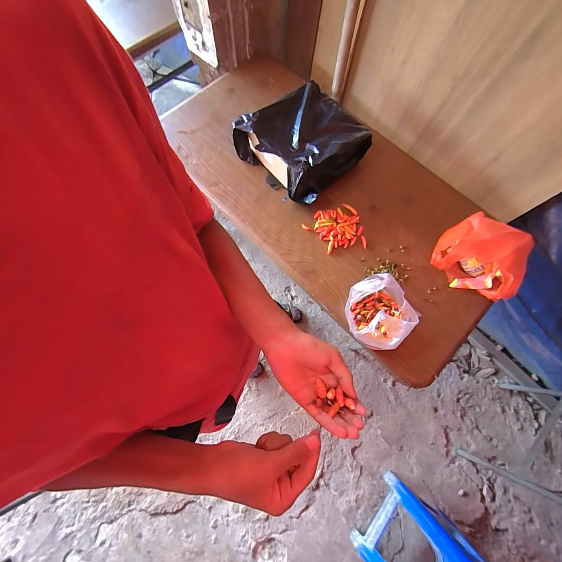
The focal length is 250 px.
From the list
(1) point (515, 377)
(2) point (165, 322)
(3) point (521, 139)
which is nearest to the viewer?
(2) point (165, 322)

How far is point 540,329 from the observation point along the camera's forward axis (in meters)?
1.136

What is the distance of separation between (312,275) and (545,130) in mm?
753

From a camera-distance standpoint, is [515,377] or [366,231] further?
[515,377]

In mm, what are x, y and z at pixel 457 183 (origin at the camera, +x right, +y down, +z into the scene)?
(655, -363, 938)

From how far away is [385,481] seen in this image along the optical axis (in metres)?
1.201

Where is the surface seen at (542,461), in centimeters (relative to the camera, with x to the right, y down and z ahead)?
(128.5, 88.8, 124.3)

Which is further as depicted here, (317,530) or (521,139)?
(317,530)

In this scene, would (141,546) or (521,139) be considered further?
(141,546)

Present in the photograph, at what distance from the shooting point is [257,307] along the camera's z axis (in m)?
0.333

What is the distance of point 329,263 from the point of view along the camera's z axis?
0.757 m

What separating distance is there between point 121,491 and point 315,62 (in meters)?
2.052

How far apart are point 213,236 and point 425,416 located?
1.450 metres

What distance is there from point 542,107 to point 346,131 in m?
0.505

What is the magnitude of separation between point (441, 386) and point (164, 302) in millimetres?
1556

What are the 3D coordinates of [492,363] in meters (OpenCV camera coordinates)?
(1.166, 0.451, 1.390)

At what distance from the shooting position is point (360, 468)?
4.008ft

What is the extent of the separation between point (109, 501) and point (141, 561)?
0.912 feet

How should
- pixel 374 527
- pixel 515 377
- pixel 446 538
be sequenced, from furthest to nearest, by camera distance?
1. pixel 515 377
2. pixel 374 527
3. pixel 446 538

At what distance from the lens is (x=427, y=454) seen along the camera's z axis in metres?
1.247

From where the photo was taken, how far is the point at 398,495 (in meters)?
1.077

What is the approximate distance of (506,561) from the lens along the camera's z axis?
1.147 metres

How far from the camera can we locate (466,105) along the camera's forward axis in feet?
2.506
